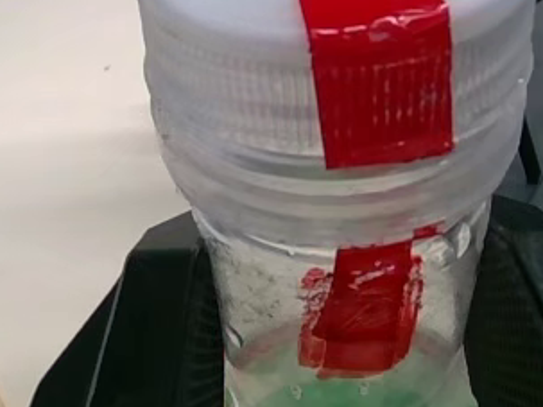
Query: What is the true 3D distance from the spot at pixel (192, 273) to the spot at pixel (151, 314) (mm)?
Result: Around 7 mm, point to point.
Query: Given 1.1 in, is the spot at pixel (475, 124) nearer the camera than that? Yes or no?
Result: No.
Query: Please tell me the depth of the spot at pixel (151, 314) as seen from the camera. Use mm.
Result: The camera is 69 mm from the spot at pixel (151, 314).
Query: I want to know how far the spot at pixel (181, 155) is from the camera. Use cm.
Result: Roughly 6.6 cm.
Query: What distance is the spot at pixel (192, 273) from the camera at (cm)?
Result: About 7.4 cm from the camera.
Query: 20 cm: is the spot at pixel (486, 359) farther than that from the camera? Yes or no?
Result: No.
